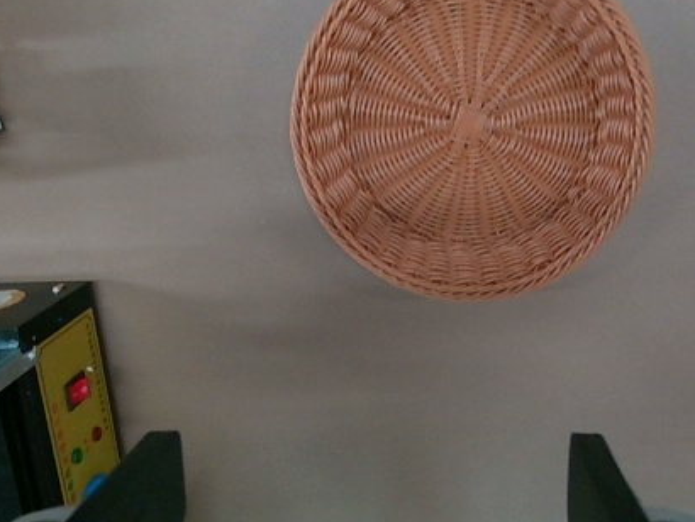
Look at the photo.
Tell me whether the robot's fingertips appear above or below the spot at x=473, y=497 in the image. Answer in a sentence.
The robot's fingertips appear above the spot at x=473, y=497 in the image.
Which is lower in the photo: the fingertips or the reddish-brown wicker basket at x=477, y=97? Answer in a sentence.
The fingertips are lower in the photo.
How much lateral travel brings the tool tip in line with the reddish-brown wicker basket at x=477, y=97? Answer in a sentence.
The side offset from the fingertips to the reddish-brown wicker basket at x=477, y=97 works out to 5.5cm to the right.
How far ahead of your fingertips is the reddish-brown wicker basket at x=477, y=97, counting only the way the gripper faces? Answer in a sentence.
Along the gripper's pointing direction, the reddish-brown wicker basket at x=477, y=97 lies ahead of the fingertips by 42.1cm.
